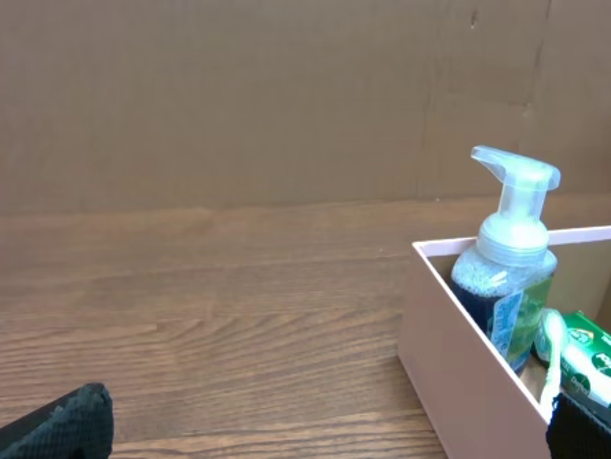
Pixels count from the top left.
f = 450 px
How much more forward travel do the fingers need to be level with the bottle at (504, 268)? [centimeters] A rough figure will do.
17 centimeters
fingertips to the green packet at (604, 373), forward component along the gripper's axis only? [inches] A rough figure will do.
7 inches
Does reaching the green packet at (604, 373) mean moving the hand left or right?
right
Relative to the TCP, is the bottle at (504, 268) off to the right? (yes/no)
yes
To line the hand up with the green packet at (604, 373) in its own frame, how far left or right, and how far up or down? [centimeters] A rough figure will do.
19 centimeters right; 14 centimeters down
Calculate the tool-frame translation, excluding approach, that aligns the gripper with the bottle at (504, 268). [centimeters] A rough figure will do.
11 centimeters right; 6 centimeters down
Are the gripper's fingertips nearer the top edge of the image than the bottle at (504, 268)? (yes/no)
no
